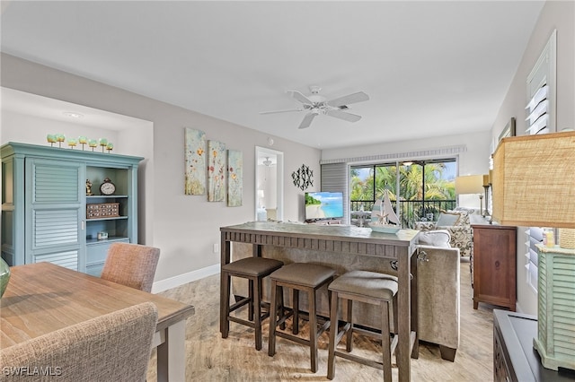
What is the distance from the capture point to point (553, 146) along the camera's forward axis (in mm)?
758

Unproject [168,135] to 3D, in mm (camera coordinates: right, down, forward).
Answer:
(-1576, -731, 3697)

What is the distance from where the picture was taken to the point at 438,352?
2.14 m

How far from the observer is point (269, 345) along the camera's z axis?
2109 millimetres

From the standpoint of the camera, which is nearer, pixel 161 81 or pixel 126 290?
pixel 126 290

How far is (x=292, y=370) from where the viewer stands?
6.36 feet

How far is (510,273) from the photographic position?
8.86 ft

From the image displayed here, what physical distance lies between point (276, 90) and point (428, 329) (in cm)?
274

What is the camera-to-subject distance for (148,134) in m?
3.57

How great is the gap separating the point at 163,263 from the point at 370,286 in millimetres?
2834

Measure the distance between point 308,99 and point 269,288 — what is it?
202 cm

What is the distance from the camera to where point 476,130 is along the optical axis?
210 inches

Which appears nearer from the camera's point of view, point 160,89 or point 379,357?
point 379,357

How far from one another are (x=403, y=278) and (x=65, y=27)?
2.91 metres

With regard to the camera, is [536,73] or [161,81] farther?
[161,81]

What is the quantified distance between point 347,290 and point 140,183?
307 centimetres

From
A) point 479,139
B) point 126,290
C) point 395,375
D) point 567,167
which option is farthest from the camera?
point 479,139

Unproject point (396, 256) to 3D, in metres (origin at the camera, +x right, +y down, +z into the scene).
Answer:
(0.69, 0.42, 1.76)

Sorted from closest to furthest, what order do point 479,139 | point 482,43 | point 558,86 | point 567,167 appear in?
point 567,167
point 558,86
point 482,43
point 479,139

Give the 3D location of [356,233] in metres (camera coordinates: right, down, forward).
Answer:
(0.50, 0.31, 2.04)

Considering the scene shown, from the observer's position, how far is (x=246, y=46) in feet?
7.44

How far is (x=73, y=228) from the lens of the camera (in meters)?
3.05

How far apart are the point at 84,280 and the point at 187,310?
0.72 m
